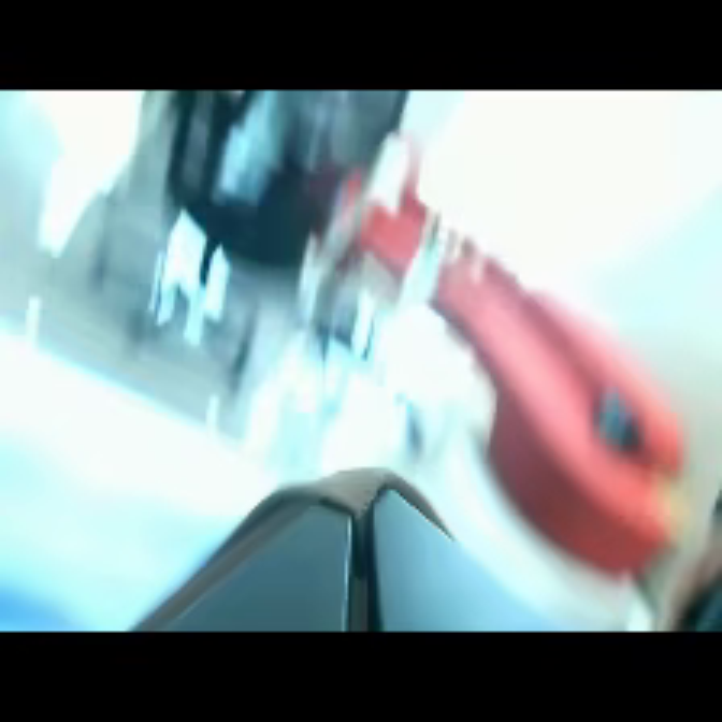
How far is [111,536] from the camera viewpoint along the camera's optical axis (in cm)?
77.9

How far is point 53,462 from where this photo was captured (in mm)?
817

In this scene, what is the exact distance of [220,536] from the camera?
2.890 ft

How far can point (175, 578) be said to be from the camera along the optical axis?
0.781 metres

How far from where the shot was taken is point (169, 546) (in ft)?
2.679

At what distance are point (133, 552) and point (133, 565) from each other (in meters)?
0.019

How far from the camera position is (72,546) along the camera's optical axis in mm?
735

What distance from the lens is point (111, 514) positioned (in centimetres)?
80.6

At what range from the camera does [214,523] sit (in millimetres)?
896

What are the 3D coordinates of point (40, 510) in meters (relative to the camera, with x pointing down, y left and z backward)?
(0.133, 0.286, -0.748)

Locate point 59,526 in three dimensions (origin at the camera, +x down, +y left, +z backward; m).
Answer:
(0.148, 0.267, -0.747)

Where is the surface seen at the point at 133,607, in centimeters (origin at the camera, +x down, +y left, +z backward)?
(21.5, 18.6, -71.0)

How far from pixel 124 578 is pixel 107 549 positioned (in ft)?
0.132

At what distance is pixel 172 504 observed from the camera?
879 millimetres
